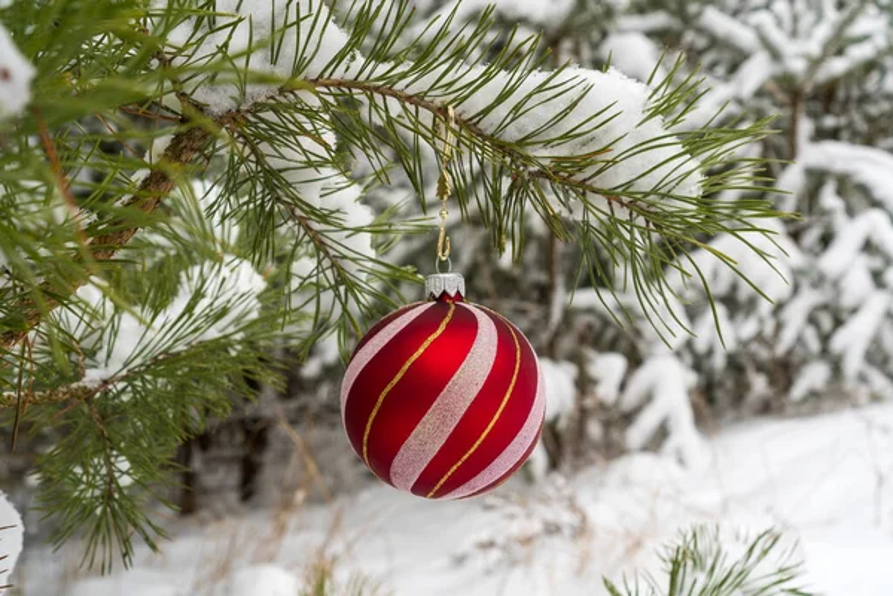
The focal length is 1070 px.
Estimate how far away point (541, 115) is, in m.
0.402
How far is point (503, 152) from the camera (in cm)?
40.3
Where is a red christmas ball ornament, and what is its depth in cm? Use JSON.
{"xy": [442, 395], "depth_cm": 41.6}
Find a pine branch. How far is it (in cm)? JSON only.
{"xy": [465, 127], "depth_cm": 39.9}
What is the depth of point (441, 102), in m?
0.397
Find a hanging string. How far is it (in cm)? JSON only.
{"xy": [445, 185], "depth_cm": 44.3}
